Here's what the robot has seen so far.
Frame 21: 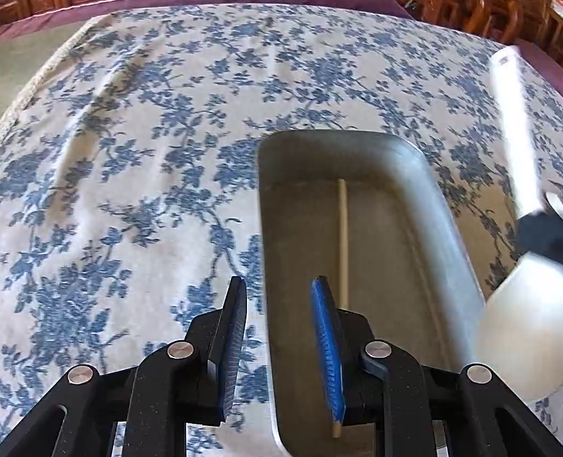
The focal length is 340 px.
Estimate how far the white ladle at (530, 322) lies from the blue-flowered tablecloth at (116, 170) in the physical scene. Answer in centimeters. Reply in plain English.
Somewhere around 31 centimetres.
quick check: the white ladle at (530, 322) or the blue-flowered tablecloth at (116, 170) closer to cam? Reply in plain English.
The white ladle is nearer the lens.
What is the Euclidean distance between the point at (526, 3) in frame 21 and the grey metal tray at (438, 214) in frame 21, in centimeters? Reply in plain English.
Roughly 166 centimetres in a straight line.
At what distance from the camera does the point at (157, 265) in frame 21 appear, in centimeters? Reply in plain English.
It's roughly 22 centimetres from the lens.
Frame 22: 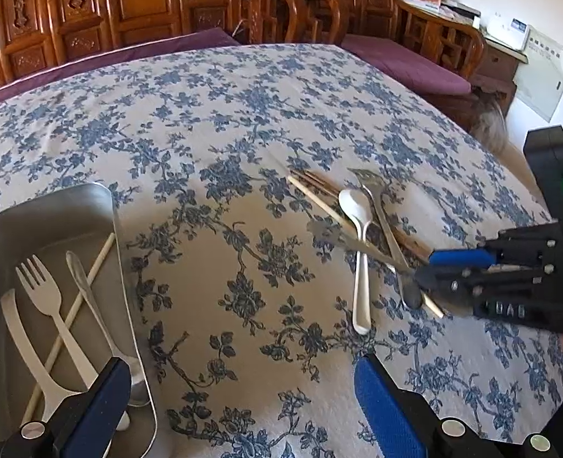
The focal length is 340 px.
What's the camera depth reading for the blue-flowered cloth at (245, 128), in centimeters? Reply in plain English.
About 41 centimetres from the camera.
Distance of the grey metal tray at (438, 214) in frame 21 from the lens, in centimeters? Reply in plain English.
Roughly 21 centimetres from the viewpoint.
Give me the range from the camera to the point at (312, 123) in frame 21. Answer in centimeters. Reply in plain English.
Close to 32 centimetres.
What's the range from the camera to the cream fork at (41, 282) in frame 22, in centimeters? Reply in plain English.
About 21 centimetres from the camera.
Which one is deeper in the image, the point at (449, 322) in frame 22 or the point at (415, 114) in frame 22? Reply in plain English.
That would be the point at (415, 114) in frame 22.
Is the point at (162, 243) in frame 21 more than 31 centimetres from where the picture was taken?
no
